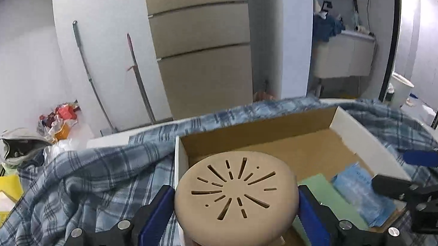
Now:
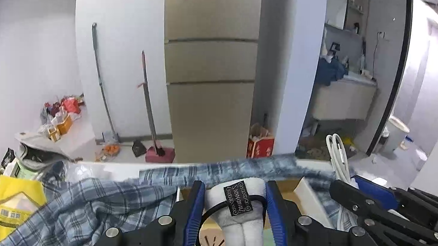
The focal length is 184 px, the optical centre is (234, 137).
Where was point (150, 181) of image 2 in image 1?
[141, 142]
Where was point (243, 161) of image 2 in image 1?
[257, 105]
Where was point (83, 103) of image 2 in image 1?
[78, 108]
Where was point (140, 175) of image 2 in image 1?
[129, 140]
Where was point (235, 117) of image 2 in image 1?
[236, 84]
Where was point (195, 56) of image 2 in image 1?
[183, 26]
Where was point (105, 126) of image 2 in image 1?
[102, 123]
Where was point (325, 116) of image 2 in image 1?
[328, 74]
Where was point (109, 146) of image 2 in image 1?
hidden
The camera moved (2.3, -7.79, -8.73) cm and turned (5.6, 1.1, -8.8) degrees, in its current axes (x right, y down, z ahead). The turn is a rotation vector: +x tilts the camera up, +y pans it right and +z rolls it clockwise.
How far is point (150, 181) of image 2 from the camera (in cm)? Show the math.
Match in image 1: (141, 142)
Lens distortion: too large to triangulate
Depth ≈ 33.1 cm
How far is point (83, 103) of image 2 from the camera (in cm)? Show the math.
Match in image 1: (78, 108)
Lens distortion: too large to triangulate
Depth ≈ 235.9 cm
